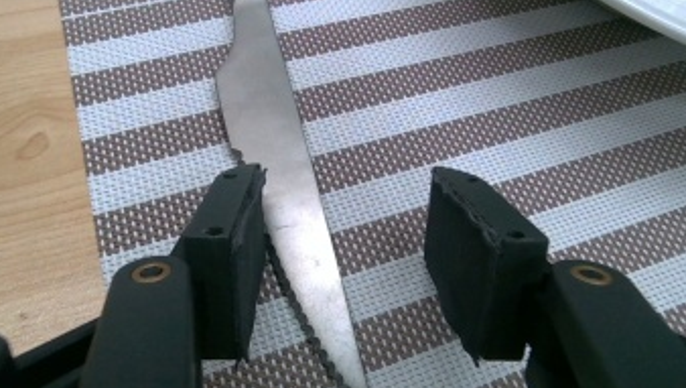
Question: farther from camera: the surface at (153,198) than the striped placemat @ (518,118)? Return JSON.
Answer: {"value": false}

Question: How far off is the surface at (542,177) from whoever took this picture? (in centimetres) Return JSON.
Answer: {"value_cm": 12.7}

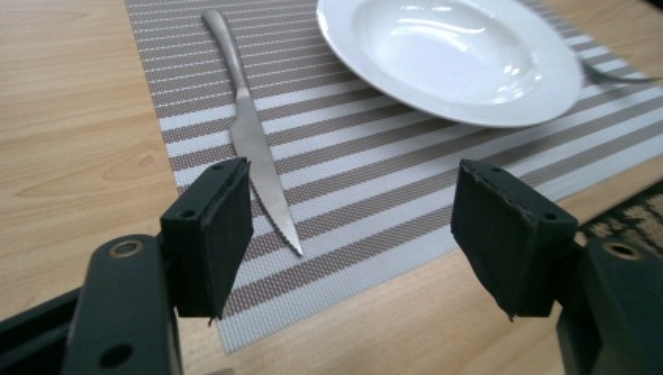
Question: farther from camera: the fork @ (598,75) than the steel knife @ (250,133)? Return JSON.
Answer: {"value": true}

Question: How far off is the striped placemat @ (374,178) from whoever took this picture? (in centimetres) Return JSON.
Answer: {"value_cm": 21.4}

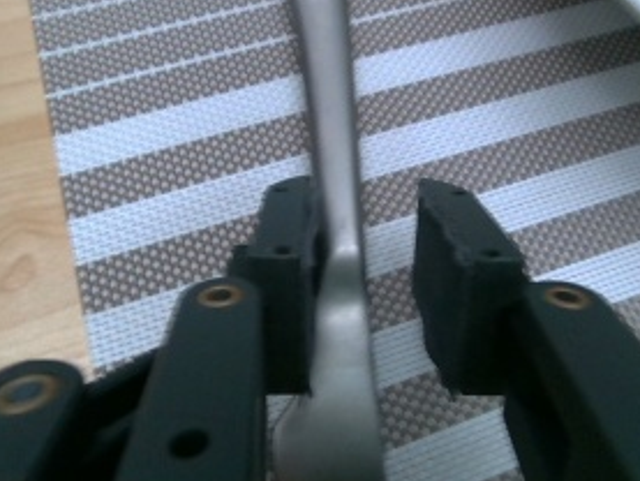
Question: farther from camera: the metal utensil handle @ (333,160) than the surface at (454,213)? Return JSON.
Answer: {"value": true}

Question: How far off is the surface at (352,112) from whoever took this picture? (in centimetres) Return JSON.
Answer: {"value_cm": 11.4}

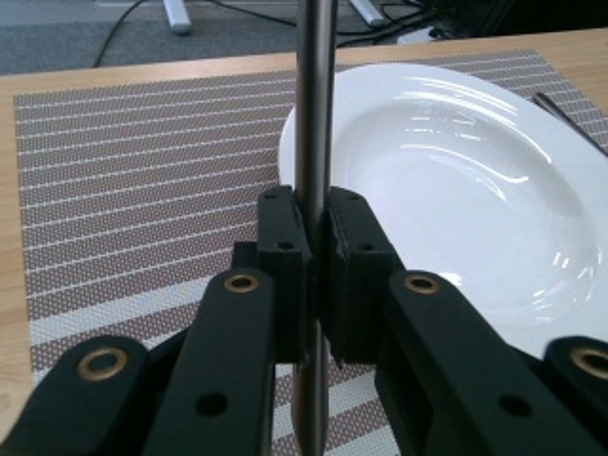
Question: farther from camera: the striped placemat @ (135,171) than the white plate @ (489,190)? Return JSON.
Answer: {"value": false}

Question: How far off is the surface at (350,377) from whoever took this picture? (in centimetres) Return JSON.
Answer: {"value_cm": 18.7}

